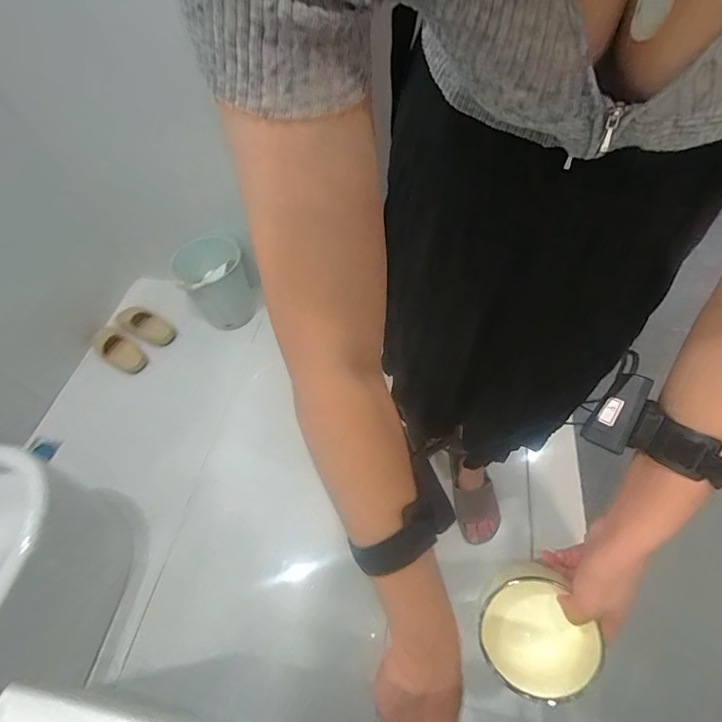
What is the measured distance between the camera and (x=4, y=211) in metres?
0.576

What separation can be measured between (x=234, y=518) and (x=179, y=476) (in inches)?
8.03

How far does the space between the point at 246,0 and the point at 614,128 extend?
0.733 feet

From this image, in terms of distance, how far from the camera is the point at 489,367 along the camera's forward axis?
2.031 feet

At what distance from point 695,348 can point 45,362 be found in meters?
1.542

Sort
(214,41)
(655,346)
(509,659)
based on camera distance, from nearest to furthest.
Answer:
1. (214,41)
2. (509,659)
3. (655,346)

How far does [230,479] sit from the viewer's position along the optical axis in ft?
4.006

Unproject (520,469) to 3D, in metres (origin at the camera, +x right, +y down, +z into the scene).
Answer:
(0.438, 0.295, 1.087)

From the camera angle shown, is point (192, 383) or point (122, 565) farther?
point (192, 383)

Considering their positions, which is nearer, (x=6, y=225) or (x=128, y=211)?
(x=6, y=225)

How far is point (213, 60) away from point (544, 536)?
3.730 ft

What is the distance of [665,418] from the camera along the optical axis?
12.69 inches

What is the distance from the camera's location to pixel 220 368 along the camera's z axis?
4.508 feet

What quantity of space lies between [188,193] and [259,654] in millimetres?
1389

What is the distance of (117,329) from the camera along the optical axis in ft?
4.564

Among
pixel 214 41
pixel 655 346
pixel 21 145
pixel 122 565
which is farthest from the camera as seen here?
pixel 122 565

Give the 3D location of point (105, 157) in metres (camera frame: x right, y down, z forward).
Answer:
(-0.573, -0.457, 0.878)

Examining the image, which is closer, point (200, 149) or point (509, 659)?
point (509, 659)

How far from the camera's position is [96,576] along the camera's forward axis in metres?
0.996

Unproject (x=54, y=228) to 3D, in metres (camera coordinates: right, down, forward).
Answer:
(-0.591, -0.256, 0.760)

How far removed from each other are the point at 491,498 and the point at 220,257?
3.791 feet

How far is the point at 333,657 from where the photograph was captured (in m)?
1.061

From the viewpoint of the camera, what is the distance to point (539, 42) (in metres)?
0.207
